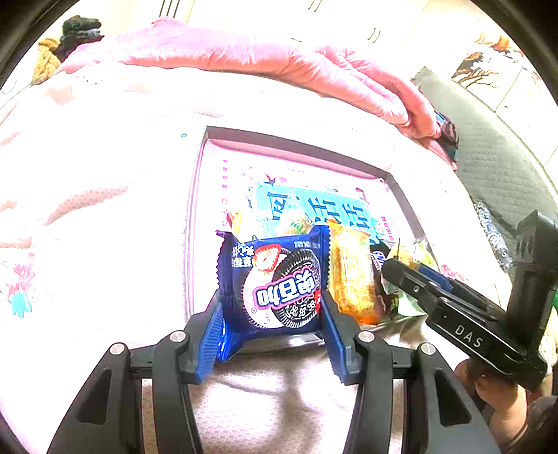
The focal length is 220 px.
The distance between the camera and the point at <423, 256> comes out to 20.1 cm.
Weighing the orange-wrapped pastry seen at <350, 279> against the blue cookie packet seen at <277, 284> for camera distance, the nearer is the blue cookie packet.
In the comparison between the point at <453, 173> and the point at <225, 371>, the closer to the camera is the point at <225, 371>.
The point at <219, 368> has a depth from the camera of 11.6 cm.
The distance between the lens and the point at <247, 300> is 9.5 cm.
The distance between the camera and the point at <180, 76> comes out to 27.8 cm.
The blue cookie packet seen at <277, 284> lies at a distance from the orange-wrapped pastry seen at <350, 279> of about 9.8 cm.
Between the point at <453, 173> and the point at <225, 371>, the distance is 156.1 cm.
